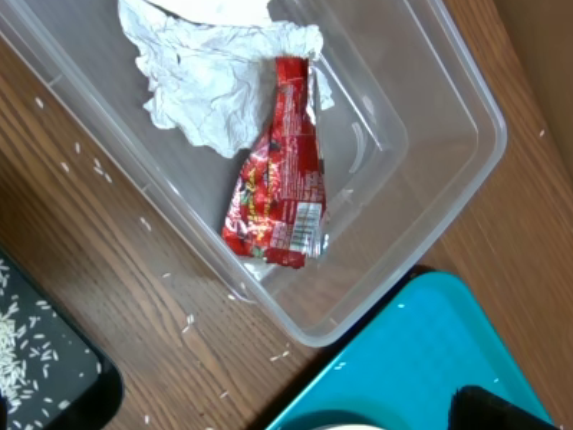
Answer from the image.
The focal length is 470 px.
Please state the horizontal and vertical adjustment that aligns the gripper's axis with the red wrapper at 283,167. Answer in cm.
Right: 3.7 centimetres, down: 2.2 centimetres
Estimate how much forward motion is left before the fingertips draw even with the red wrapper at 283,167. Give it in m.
0.229 metres
